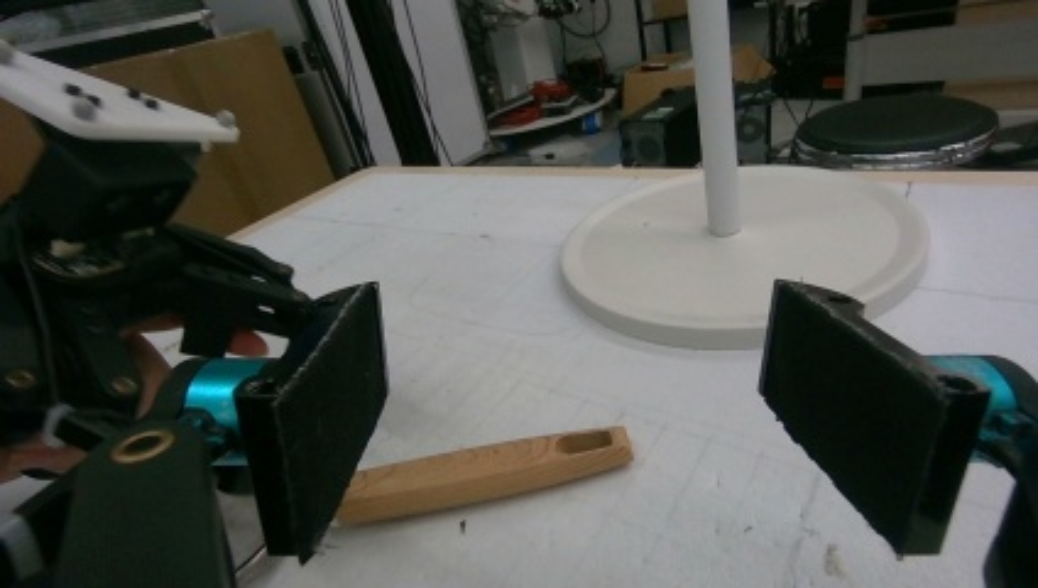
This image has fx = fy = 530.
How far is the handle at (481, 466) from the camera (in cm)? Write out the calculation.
Real span ≈ 2.1 cm
Opposite edges: (477, 446), (488, 501)
Span in the image = √((488 - 477)² + (501 - 446)²) = 56 px
Depth = focal length · real span / span in the image = 530 · 2.1 / 56 = 19.9 cm
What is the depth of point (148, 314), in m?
0.20
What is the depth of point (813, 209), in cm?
32.4
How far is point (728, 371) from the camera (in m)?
0.24
